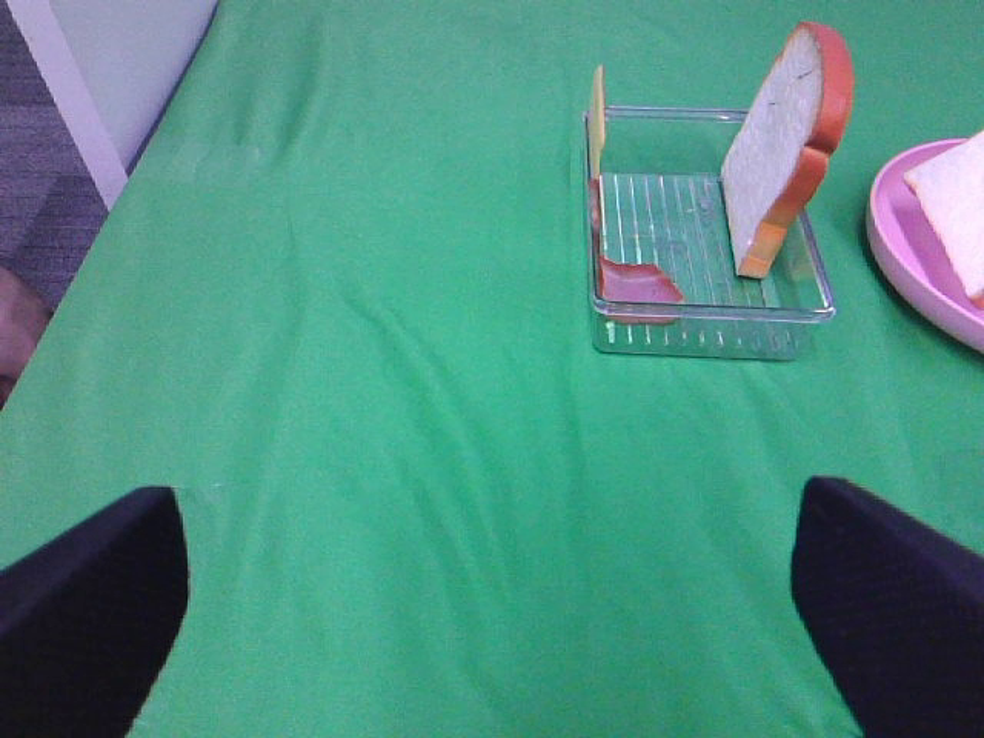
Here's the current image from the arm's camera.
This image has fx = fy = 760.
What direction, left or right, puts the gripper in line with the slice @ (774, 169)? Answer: right
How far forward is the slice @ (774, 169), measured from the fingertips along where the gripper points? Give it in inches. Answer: around 14.2in
